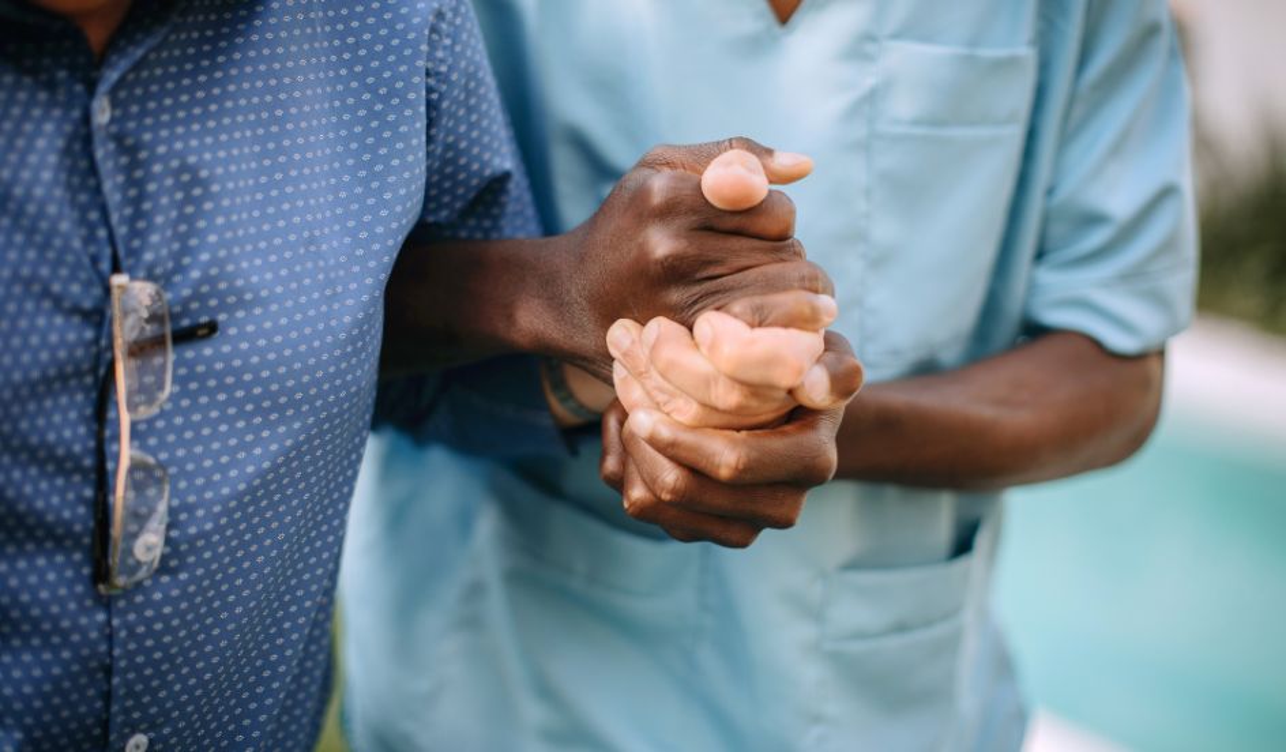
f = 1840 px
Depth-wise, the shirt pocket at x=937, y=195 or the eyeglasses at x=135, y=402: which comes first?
the eyeglasses
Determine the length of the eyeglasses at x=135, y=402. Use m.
0.122 metres
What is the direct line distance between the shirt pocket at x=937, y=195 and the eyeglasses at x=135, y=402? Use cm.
40.8 centimetres
